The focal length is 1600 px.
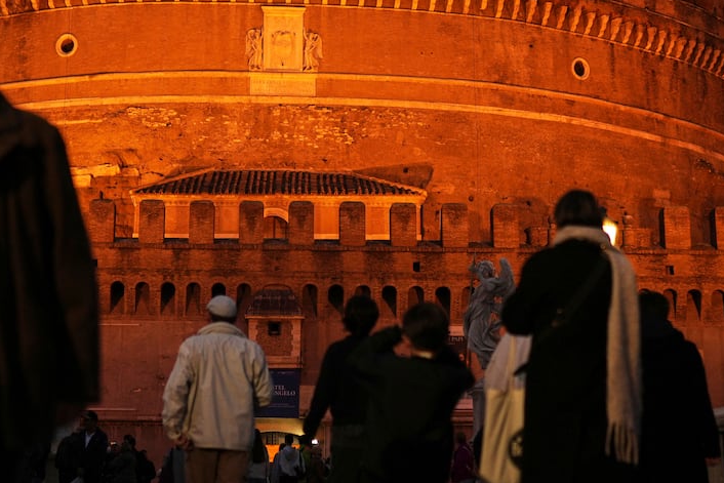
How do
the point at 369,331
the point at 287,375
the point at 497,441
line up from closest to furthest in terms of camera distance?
the point at 497,441 → the point at 369,331 → the point at 287,375

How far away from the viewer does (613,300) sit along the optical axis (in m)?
5.31

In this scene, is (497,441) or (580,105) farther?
(580,105)

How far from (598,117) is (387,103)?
630cm

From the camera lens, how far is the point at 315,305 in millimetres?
33853

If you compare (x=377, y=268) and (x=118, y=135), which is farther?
(x=118, y=135)

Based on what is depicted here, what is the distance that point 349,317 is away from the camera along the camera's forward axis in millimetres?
7937

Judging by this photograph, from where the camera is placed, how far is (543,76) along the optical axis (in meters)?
42.8

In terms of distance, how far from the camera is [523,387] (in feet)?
19.2

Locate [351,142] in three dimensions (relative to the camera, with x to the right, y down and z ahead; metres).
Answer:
(-0.27, -2.54, 40.74)

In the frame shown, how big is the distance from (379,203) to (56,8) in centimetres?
1150

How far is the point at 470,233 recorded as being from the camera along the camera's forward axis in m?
37.8

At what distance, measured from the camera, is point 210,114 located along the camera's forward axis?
1599 inches

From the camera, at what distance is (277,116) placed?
134ft

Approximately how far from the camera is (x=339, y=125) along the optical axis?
1607 inches

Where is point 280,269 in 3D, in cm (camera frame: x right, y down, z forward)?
(-172, 58, 3378)

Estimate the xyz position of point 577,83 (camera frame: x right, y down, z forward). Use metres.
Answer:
(5.87, -4.29, 43.35)

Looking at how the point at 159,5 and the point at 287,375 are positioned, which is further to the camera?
the point at 159,5

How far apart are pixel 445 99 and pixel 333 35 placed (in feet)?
11.1

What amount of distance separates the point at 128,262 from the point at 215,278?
1865 mm

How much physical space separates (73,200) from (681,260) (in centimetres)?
3331

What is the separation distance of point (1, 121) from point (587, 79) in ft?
134

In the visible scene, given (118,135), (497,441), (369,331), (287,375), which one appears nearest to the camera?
(497,441)
